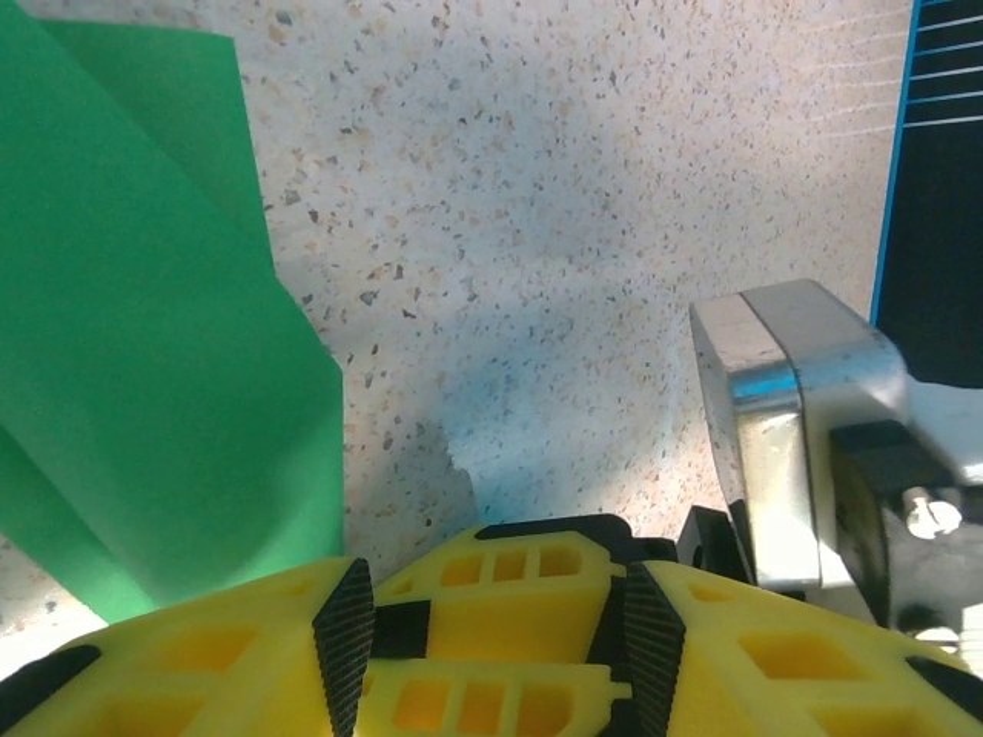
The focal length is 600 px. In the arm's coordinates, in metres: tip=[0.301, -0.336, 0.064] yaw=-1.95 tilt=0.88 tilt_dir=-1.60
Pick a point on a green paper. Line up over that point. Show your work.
Green paper: pixel (172, 390)
Spot straight below the gripper: (322, 499)
Gap right in the image ≈ -0.028 m
Gap up in the image ≈ 0.029 m
Image right, in the arm's axes = (cos(yaw), sin(yaw)) = (cos(-1.95), sin(-1.95)) = (-0.370, -0.929)
Image up, in the arm's axes = (-sin(yaw), cos(yaw)) = (0.929, -0.370)
Move = gap right × image right + gap up × image up = -0.028 × (-0.370, -0.929) + 0.029 × (0.929, -0.370) = (0.037, 0.015) m
Goal = tip + move = (0.301, -0.336) + (0.037, 0.015) = (0.338, -0.321) m
Length of the move = √(0.037² + 0.015²) = 0.040 m
Lined up before the move (within 0.02 m)? 0.040 ≥ 0.02, so no
